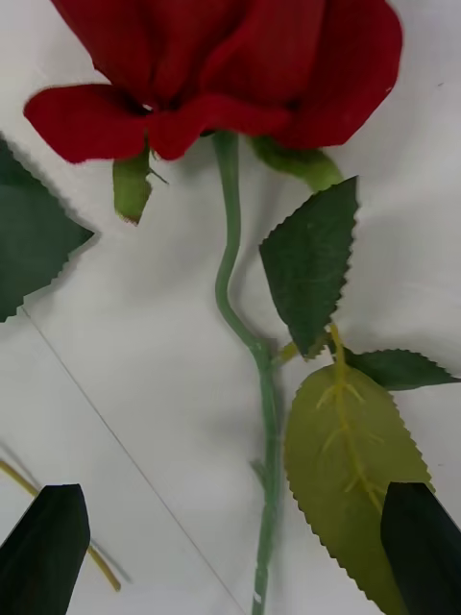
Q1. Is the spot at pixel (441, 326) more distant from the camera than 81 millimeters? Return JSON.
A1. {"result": true}

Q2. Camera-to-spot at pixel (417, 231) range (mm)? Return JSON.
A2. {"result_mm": 119}

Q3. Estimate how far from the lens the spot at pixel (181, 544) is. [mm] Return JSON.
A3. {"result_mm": 182}

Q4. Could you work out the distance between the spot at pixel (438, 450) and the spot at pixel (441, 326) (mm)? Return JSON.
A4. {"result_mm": 51}

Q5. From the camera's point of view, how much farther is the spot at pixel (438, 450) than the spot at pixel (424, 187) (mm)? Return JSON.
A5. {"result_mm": 28}

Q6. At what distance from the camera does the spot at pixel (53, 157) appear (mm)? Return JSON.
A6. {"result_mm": 132}

